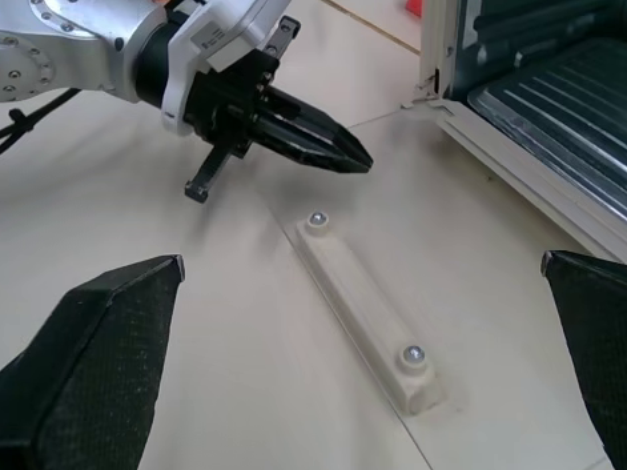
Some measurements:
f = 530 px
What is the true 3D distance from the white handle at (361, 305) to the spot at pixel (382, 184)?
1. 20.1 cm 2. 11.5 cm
2.

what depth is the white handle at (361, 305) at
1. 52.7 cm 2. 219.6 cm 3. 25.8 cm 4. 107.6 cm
3.

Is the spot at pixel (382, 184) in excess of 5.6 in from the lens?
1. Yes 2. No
1.

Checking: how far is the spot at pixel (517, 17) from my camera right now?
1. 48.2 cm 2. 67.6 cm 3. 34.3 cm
3.

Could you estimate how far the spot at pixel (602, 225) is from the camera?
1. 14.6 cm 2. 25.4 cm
2.

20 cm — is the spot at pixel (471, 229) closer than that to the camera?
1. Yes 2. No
2.

